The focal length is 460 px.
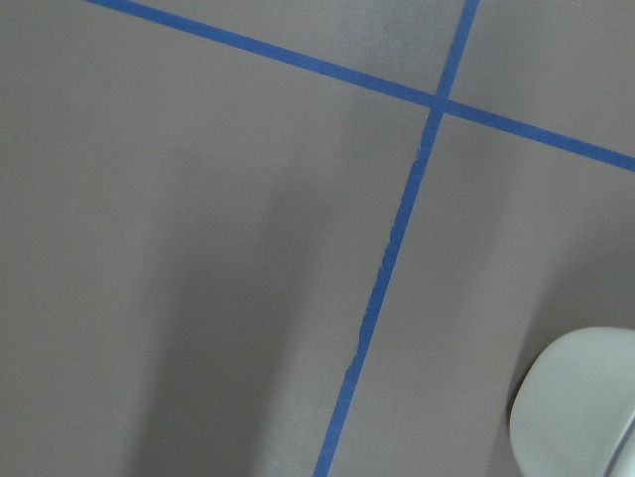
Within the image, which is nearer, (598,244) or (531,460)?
(531,460)

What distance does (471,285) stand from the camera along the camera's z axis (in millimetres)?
336

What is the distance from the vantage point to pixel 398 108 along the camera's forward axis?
1.120 ft

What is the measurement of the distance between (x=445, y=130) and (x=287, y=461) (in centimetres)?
26.9

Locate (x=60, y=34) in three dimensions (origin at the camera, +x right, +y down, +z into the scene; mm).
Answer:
(-196, -154, 347)

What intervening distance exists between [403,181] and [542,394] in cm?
16.9

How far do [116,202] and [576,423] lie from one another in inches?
13.00

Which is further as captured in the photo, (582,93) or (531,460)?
(582,93)

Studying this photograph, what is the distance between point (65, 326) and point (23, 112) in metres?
0.16

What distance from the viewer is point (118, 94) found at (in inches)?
13.56

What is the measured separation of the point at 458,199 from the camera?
1.110 feet

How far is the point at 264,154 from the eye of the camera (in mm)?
341

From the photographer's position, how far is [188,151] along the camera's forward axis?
1.122 ft

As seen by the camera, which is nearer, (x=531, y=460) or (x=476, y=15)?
(x=531, y=460)

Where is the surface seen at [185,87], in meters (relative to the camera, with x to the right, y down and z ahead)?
(-0.100, -0.112, 0.344)

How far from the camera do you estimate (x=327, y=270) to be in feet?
1.11

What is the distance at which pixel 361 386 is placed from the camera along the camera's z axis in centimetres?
33.4

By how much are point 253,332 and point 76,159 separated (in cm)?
18.5

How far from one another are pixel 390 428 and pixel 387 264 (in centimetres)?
11.9

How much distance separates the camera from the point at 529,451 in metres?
0.29

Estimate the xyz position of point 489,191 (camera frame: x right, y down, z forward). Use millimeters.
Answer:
(126, -34, 338)
